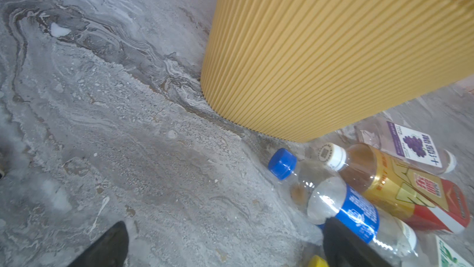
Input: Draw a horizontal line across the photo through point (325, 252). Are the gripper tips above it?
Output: Yes.
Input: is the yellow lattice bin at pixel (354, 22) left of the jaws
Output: no
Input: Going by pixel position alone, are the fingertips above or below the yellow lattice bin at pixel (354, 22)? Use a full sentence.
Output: The fingertips appear below the yellow lattice bin at pixel (354, 22) in the picture.
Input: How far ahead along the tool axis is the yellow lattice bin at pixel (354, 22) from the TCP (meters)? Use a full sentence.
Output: The forward offset of the yellow lattice bin at pixel (354, 22) from the gripper's fingertips along the tool axis is 0.064 meters.
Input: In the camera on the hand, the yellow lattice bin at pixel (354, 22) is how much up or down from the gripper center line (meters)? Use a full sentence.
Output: The gripper's vertical error to the yellow lattice bin at pixel (354, 22), expressed in its own frame, is 0.082 meters up.
